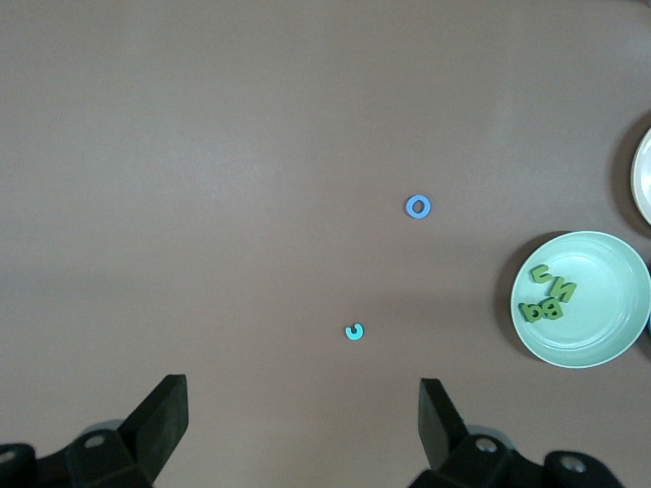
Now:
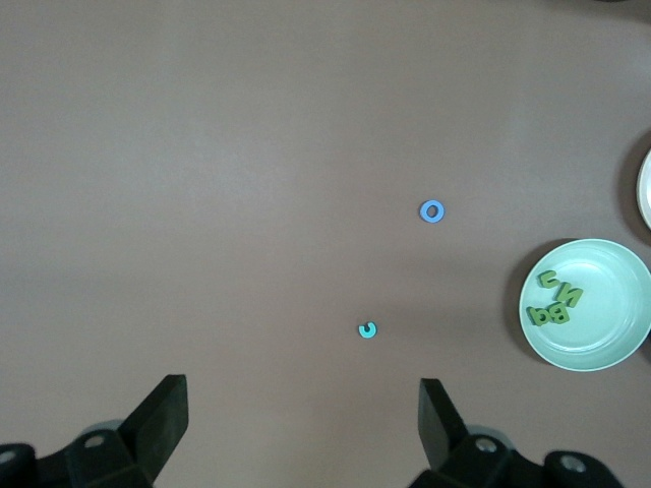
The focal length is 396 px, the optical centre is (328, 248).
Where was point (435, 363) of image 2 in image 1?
[426, 364]
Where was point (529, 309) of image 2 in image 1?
[521, 305]
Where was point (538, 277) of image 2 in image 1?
[530, 271]
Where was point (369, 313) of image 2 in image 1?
[356, 314]
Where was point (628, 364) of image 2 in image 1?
[624, 360]
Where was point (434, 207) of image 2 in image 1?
[420, 203]
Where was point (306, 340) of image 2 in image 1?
[291, 343]
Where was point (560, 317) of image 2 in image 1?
[554, 313]
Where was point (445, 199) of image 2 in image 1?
[431, 194]
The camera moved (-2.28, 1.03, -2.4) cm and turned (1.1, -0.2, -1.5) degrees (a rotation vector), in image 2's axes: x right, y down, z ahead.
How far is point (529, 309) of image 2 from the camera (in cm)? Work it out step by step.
Same point in image 1: (521, 305)
Lens distortion: small
Corrected for the turn = (521, 305) rotated by (-1.1, 0.2, 1.5) degrees = (522, 318)
Disparity in y = 318 - 309 = 9 px, too small to triangulate
Estimated depth: about 58.7 cm
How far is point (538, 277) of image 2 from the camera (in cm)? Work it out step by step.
Same point in image 1: (530, 271)
Lens distortion: small
Corrected for the turn = (530, 271) rotated by (-1.1, 0.2, 1.5) degrees = (531, 284)
Disparity in x = 531 - 538 = -7 px, too small to triangulate
Estimated depth: about 58.4 cm
